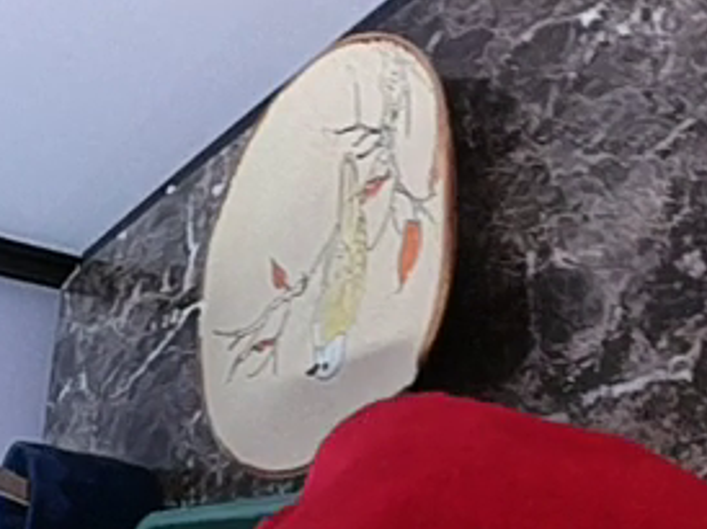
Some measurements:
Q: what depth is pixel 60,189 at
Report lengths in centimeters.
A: 69.8 centimeters or so.
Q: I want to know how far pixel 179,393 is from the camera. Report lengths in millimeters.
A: Roughly 521 millimeters.
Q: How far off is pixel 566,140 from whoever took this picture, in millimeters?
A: Somewhere near 308 millimeters.
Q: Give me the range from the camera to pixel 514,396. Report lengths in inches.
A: I'd say 11.7 inches.
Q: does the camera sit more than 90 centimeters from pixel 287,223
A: Nope
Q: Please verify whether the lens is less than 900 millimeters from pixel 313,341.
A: Yep
